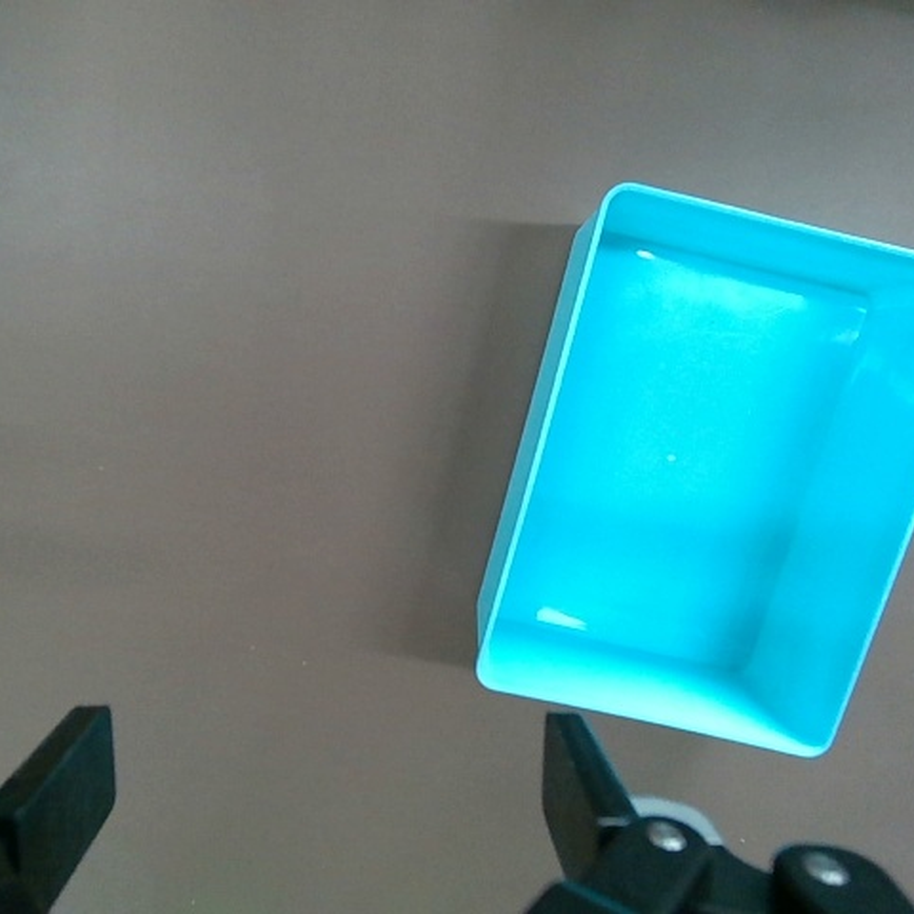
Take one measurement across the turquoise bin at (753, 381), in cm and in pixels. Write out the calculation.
True size: about 31.9 cm
Edges: (664, 722), (796, 225)
Size in pixels = sqrt((796 - 664)^2 + (722 - 225)^2) = 514 px
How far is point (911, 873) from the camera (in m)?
0.607
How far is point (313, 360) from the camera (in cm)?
53.7
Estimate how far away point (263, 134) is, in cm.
50.7
